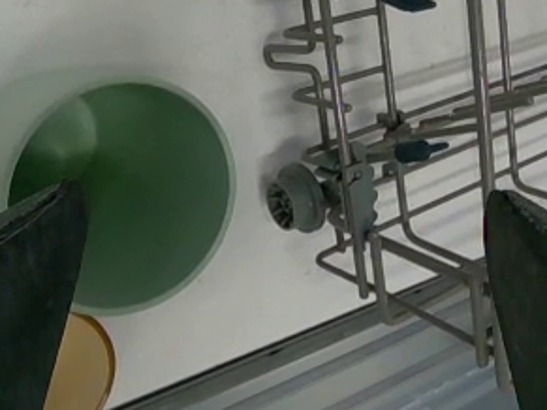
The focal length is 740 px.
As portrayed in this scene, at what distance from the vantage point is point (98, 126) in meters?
0.328

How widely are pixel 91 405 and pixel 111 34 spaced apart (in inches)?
6.15

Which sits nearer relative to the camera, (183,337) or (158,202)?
(158,202)

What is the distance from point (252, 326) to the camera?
1.348 ft

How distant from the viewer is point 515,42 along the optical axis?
462 mm

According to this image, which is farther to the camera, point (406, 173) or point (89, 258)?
point (406, 173)

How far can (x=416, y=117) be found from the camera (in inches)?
16.64

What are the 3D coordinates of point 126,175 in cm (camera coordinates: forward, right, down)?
(30.7, -6.0, -1.3)

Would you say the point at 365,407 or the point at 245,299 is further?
the point at 365,407

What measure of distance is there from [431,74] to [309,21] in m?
0.099

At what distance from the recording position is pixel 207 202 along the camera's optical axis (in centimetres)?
26.4

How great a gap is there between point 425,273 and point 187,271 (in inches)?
9.92

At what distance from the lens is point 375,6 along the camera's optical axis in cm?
39.2

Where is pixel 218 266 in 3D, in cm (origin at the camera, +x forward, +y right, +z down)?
(38.8, -2.8, 3.1)

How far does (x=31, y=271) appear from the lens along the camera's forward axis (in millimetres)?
127

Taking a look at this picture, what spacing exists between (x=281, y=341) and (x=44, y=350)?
11.87 inches

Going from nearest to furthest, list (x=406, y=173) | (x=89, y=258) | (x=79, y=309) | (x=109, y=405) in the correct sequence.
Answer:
(x=79, y=309) < (x=89, y=258) < (x=109, y=405) < (x=406, y=173)

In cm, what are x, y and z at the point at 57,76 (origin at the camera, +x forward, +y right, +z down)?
(31.9, -9.4, -5.6)

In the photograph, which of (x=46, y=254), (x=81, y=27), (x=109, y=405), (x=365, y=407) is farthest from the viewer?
(x=365, y=407)

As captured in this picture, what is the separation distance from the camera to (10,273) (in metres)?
0.119

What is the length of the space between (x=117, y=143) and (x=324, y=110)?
119mm

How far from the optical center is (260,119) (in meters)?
0.378

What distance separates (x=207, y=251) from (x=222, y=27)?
0.458 ft
